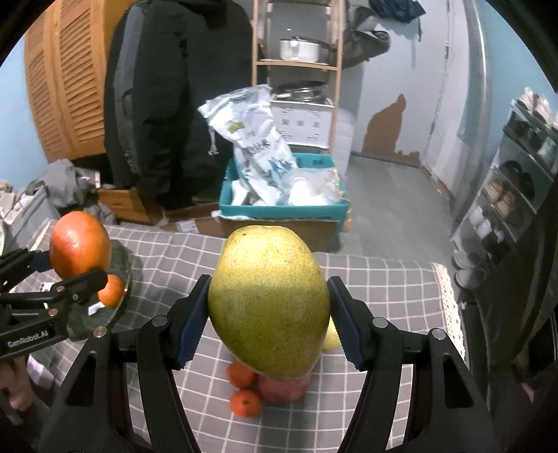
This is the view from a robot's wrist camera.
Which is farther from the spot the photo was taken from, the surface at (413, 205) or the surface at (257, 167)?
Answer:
the surface at (413, 205)
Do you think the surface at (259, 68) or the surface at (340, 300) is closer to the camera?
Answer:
the surface at (340, 300)
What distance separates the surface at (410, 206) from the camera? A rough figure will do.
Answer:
1.13 metres
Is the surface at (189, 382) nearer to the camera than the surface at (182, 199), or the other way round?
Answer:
the surface at (189, 382)
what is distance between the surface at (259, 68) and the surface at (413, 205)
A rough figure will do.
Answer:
1.17 metres
